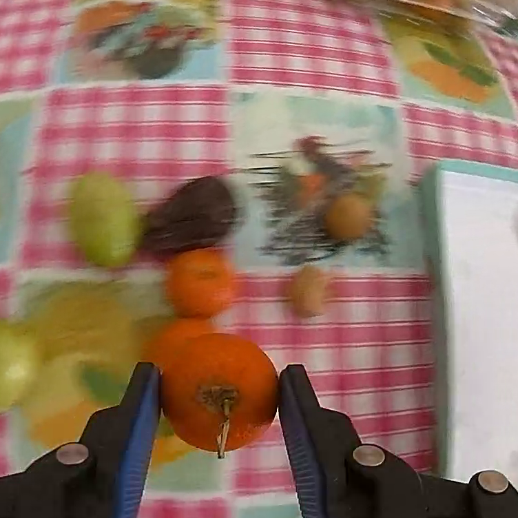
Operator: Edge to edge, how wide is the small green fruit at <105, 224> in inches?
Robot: 1.5 inches.
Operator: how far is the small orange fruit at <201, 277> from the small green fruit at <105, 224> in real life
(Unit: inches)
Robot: 2.1 inches.
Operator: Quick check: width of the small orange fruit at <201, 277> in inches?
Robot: 1.3 inches.
